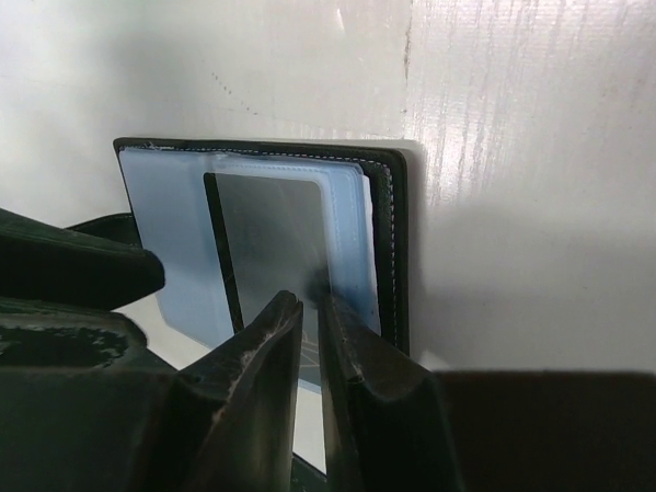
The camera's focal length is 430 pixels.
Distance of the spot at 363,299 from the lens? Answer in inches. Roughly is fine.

Around 6in.

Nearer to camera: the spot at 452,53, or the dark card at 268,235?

The spot at 452,53 is closer to the camera.

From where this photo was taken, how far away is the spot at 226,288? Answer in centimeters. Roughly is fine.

Roughly 19cm from the viewpoint.

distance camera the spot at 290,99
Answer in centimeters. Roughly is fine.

Somewhere near 14cm.

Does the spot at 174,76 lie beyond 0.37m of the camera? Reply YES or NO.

NO

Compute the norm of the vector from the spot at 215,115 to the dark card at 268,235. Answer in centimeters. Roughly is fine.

I'd say 5cm.

